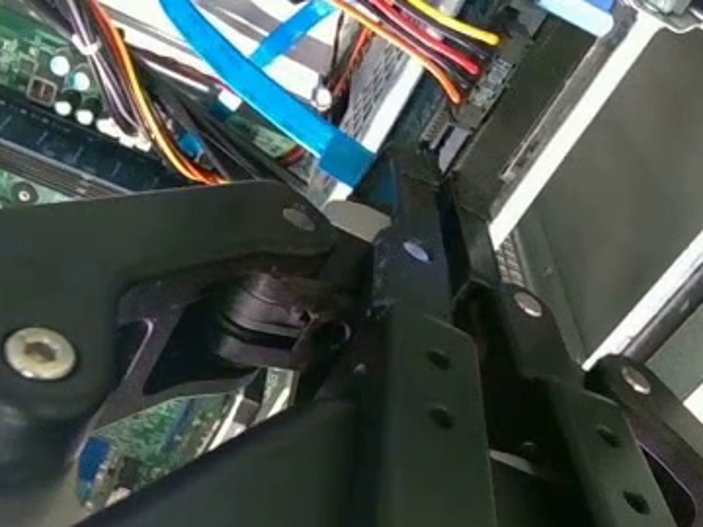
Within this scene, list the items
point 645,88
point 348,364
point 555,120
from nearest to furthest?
point 348,364
point 555,120
point 645,88

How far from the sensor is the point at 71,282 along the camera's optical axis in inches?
3.12

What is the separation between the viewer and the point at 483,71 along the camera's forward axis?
0.163 metres

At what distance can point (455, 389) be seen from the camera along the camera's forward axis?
86 mm

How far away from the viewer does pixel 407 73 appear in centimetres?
18.1

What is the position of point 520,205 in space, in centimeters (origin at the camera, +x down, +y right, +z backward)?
(-1.4, 4.2, -19.1)

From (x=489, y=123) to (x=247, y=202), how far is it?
0.296 feet

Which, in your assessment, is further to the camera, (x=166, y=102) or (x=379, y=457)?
(x=166, y=102)

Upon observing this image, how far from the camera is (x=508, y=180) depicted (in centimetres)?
19.1

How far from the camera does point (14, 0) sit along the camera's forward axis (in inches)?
12.19

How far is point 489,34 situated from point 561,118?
0.031 meters

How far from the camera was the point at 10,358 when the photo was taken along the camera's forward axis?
0.224 feet

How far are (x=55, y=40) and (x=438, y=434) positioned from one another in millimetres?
288

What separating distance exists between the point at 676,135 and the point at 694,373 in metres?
0.080

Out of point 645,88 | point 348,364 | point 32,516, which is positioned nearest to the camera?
point 32,516

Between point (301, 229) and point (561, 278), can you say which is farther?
point (561, 278)

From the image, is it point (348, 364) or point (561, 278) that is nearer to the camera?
point (348, 364)

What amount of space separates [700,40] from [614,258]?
0.077 metres

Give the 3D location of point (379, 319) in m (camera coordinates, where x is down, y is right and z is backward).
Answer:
(0.007, 0.004, -0.096)

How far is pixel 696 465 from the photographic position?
0.339ft

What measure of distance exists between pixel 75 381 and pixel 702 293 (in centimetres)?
15.9

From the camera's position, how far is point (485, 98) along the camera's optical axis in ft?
0.543

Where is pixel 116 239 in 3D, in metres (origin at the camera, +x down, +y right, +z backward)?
(-0.003, -0.026, -0.088)
